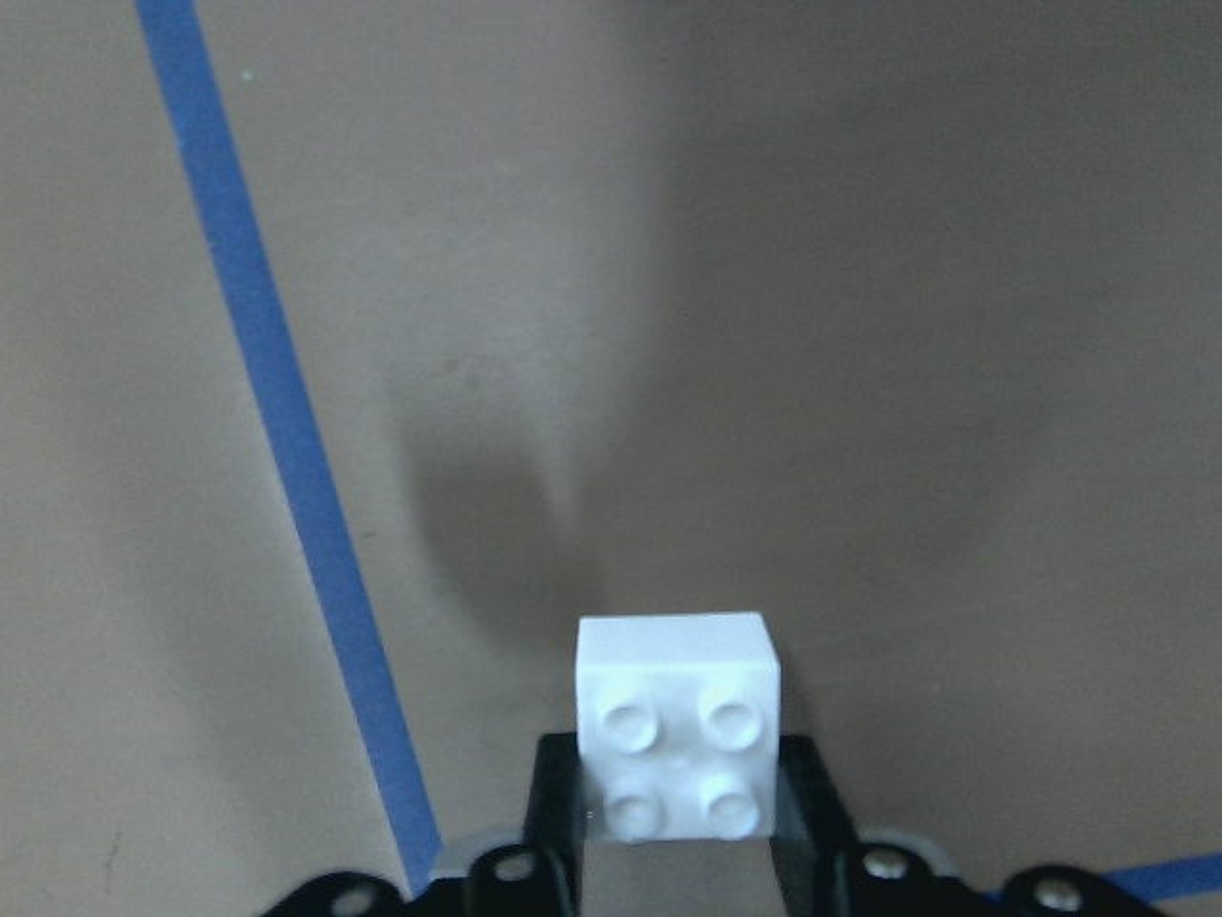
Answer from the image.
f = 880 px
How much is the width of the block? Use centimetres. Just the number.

3.2

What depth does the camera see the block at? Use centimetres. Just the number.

14.2

